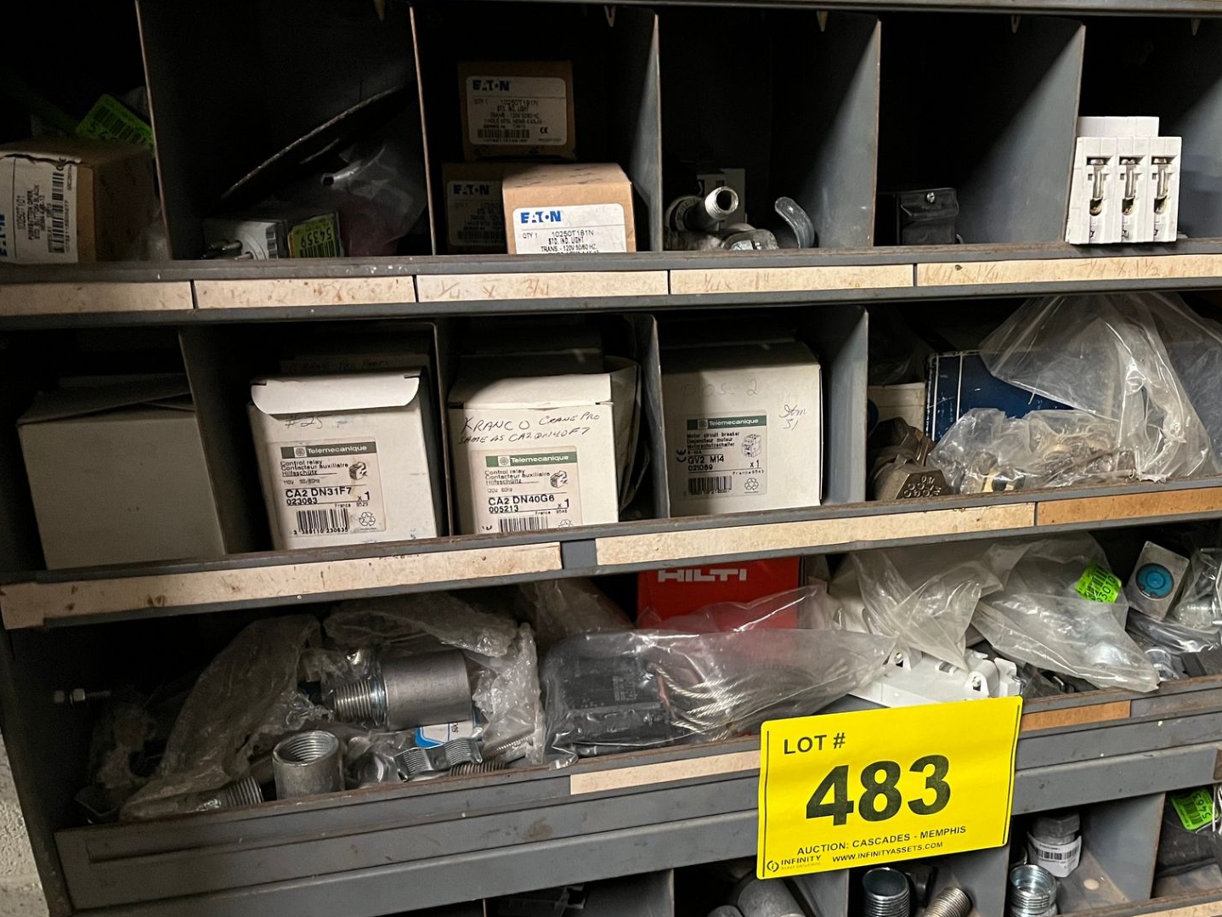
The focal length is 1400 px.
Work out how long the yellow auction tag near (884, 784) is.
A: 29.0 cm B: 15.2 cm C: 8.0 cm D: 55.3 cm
B
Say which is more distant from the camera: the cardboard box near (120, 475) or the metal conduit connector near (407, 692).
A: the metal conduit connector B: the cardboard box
A
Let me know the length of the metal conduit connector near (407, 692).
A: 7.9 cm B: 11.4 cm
A
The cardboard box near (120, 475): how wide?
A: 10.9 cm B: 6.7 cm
A
